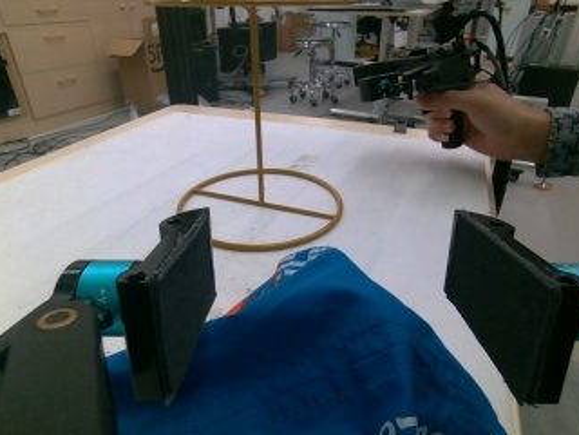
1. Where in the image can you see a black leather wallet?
I don't see a black leather wallet.
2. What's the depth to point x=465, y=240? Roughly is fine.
Approximately 0.1 meters.
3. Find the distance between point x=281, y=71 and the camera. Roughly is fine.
That's 3.9 meters.
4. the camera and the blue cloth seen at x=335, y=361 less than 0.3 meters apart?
Yes
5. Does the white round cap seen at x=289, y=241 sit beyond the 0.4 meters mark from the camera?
The camera can't see the white round cap from here.
